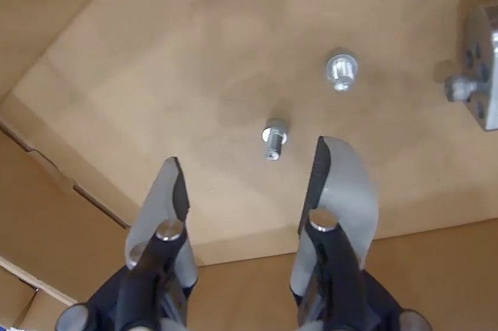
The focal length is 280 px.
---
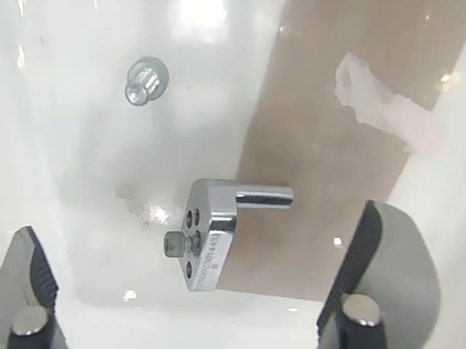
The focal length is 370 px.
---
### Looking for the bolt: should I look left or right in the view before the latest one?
Right

